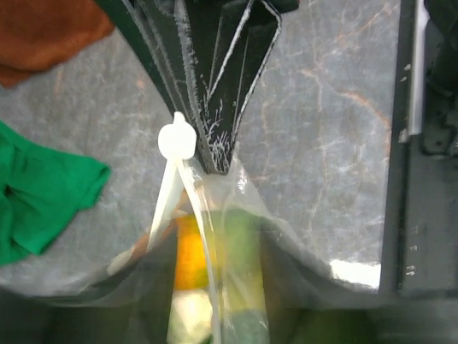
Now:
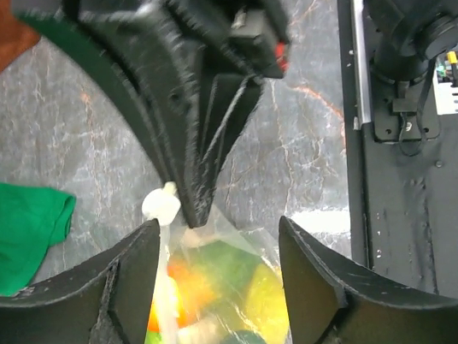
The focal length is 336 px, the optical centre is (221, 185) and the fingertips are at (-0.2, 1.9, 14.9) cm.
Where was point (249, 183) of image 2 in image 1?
[281, 178]
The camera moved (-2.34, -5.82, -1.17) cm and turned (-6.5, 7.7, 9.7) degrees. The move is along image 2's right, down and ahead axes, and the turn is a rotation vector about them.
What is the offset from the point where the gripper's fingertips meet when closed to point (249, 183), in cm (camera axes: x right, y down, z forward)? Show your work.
In image 1: (281, 178)
Lens distortion: small
Without the rotation = (281, 178) rotated by (6.5, -7.7, -9.7) degrees = (231, 134)
Shift in y = 134 − 183 = -49 px
Pixels from centre = 134 − 185 = -51 px
Depth = (focal length × move down − pixels from centre × move ahead) / shift = (336 × (-5.82) − (-51) × (-1.17)) / (-49) = (-1955.52 − 59.67) / (-49) = -2015.19 / (-49) = 41.1 cm
Right of the camera = (x − centre x) × depth / focal length = (249 − 221) × 41.1 / 336 = 3.4 cm
Down from the camera = (y − centre y) × depth / focal length = (183 − 185) × 41.1 / 336 = -0.2 cm
Offset = (right, down, depth) − fingertips = (3.4, -0.2, 41.1) − (-0.2, 1.9, 14.9) = (3.6, -2.1, 26.2) cm
Between the fingers? no
